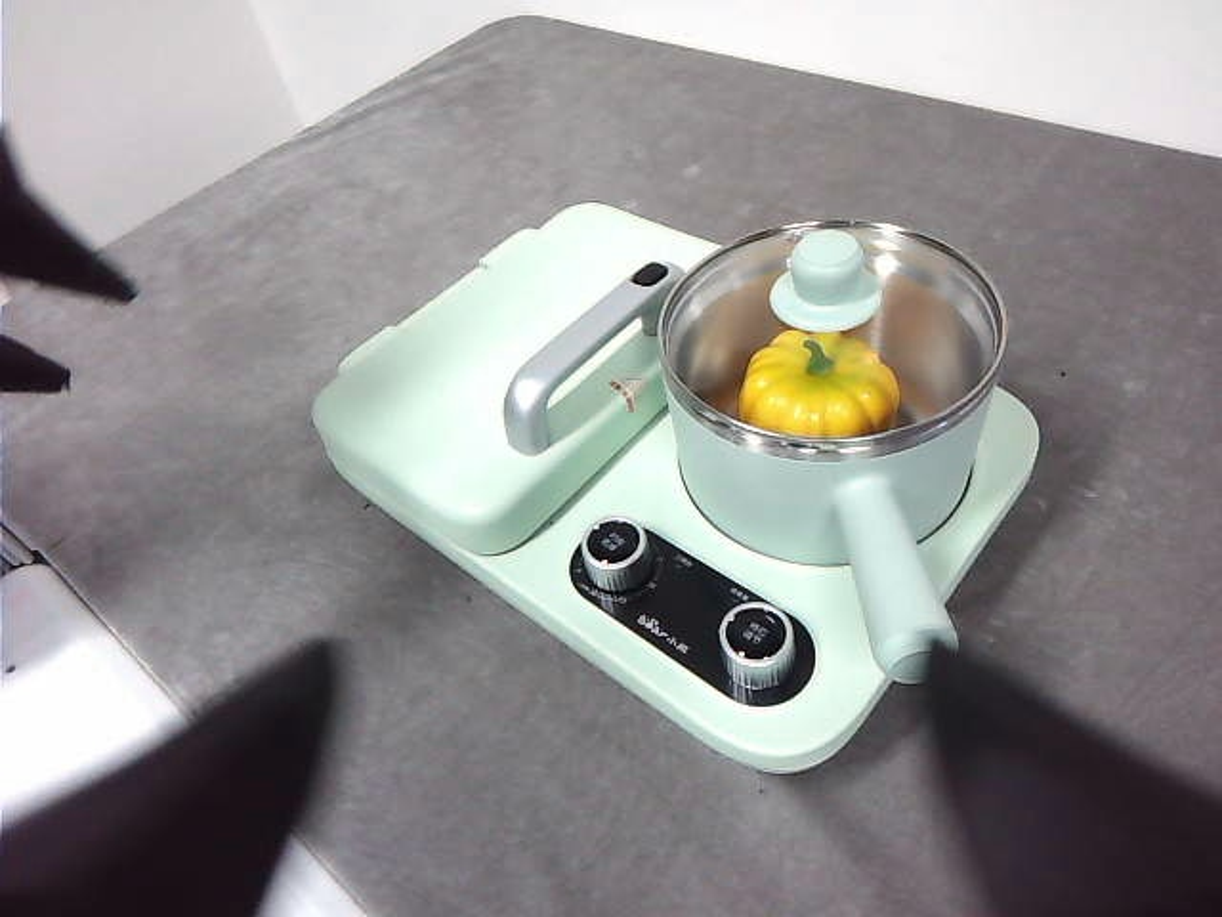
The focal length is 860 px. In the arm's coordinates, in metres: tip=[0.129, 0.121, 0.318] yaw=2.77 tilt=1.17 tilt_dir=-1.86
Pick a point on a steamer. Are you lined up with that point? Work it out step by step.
Steamer: at (804, 501)
Where the gripper would land if lowered straight down: below the picture
Offset right in the picture ~ 0.047 m
Offset up in the picture ~ 0.194 m
Picture right, in the arm's axes = (cos(yaw), sin(yaw)) = (cos(2.77), sin(2.77)) = (-0.932, 0.363)
Picture up, in the arm's axes = (-sin(yaw), cos(yaw)) = (-0.363, -0.932)
Move = offset right * picture right + offset up * picture up = 0.047 * (-0.932, 0.363) + 0.194 * (-0.363, -0.932) = (-0.114, -0.164) m
New position = tip + move = (0.129, 0.121) + (-0.114, -0.164) = (0.015, -0.043) m
Length of the move = sqrt((-0.114)**2 + (-0.164)**2) = 0.200 m
Lined up (within 0.02 m)? 0.200 >= 0.02, so no
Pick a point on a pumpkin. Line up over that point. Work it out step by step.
Pumpkin: at (816, 383)
Where the gripper would land if lowered straight down: below the picture
Offset right in the picture ~ 0.063 m
Offset up in the picture ~ 0.267 m
Picture right, in the arm's axes = (cos(yaw), sin(yaw)) = (cos(2.77), sin(2.77)) = (-0.932, 0.363)
Picture up, in the arm's axes = (-sin(yaw), cos(yaw)) = (-0.363, -0.932)
Move = offset right * picture right + offset up * picture up = 0.063 * (-0.932, 0.363) + 0.267 * (-0.363, -0.932) = (-0.156, -0.226) m
New position = tip + move = (0.129, 0.121) + (-0.156, -0.226) = (-0.027, -0.105) m
Length of the move = sqrt((-0.156)**2 + (-0.226)**2) = 0.275 m
Lined up to begin with (within 0.02 m)? 0.275 >= 0.02, so no
